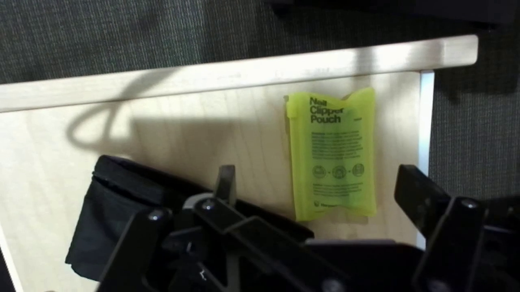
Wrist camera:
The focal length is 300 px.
Prompt: To reach the flat black fabric-like pouch starting at the plastic-looking packet at (333, 156), which would be the wrong way to move in the image, right or left?
Response: Right

Prompt: Viewed from the camera, which direction does the raised wooden lip move if it trades places with the plastic-looking packet at (333, 156): right or left?
Response: Right

Prompt: If the raised wooden lip were moved to the other side of the flat black fabric-like pouch, which way would it travel in the picture, left or right?
Response: Left

Prompt: To slide the pale wood-grained side board at (40, 162) toward the centre of the photo, which side of it should you push on, left or right?
Response: Left

